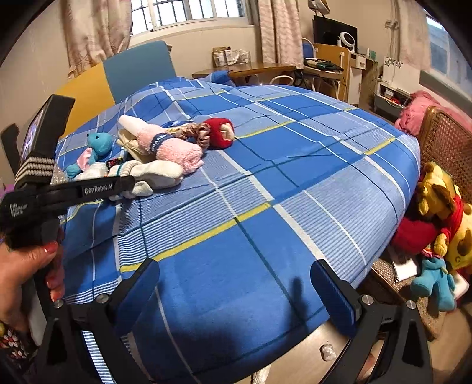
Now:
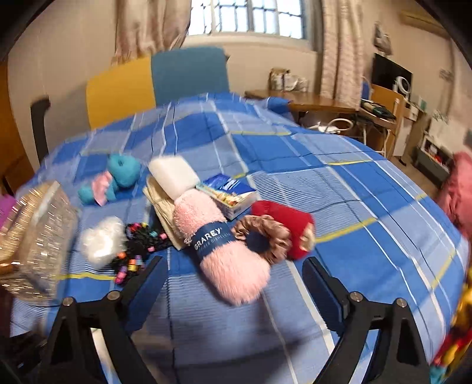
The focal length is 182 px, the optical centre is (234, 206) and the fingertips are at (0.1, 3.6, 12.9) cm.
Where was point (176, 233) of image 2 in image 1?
[141, 153]
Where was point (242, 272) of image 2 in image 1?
[179, 147]
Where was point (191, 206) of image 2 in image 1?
[147, 130]
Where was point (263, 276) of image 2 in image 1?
[195, 149]
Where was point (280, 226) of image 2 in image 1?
[203, 125]
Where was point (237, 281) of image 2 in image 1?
[177, 151]
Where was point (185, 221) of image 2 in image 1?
[145, 137]
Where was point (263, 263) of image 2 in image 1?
[195, 145]
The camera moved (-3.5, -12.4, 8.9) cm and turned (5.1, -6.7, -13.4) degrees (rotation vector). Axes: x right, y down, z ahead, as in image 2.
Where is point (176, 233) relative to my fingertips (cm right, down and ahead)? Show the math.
Match in image 1: (141, 153)
Lens distortion: too large to triangulate
Estimated depth ~ 19.2 cm
Right of the camera ~ -6.4 cm
Down from the camera ~ 3.0 cm
From the fingertips = (right, down, depth) - fingertips = (-6.4, 3.0, 19.2) - (0.1, 3.6, 12.9) = (-6.5, -0.6, 6.3) cm
Between the fingers? no
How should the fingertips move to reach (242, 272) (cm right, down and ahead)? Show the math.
Match in image 1: (179, 147)
Lens distortion: too large to triangulate
Estimated depth ~ 14.7 cm
Right of the camera ~ 0.7 cm
Down from the camera ~ 5.6 cm
From the fingertips = (right, down, depth) - fingertips = (0.7, 5.6, 14.7) - (0.1, 3.6, 12.9) = (0.6, 2.0, 1.8) cm
Between the fingers? no
